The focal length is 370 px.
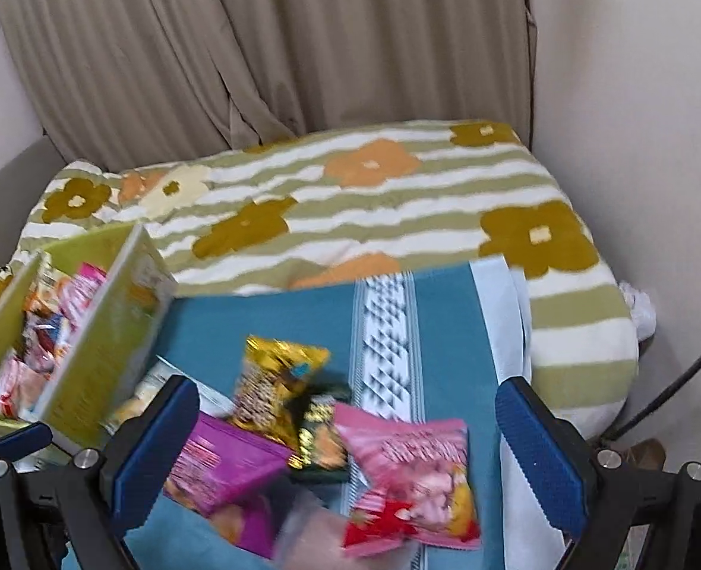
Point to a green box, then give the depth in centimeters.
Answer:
(105, 348), 30.8 centimeters

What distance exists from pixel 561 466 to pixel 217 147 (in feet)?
4.996

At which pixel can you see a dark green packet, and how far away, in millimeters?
(322, 436), 293 millimeters

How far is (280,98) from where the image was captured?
1.203m

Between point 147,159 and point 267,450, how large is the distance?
5.140 feet

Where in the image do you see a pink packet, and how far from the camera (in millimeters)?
(415, 478), 213 millimeters

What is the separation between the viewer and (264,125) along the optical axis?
4.045 feet

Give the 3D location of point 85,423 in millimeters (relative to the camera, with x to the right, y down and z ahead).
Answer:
(-252, 134, 262)

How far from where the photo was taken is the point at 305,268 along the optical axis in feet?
2.372

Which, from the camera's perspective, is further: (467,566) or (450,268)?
(450,268)

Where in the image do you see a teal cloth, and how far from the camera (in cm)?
(451,323), 36.3 cm

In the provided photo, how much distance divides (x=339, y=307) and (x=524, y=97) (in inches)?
45.85

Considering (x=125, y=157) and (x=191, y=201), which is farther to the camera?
(x=125, y=157)

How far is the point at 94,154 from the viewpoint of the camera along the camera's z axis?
1295mm

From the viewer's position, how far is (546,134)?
1.029m

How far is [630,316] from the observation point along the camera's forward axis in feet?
1.581

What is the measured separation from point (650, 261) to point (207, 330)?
0.853 metres

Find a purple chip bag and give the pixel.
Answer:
[219,460]

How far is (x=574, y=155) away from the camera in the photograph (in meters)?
0.876

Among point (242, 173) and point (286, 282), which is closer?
point (286, 282)

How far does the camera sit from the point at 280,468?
0.712 feet

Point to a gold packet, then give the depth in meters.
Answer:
[275,378], 0.295 meters

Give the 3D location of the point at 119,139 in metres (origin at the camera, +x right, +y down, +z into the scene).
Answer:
(-1.014, -0.634, 1.281)
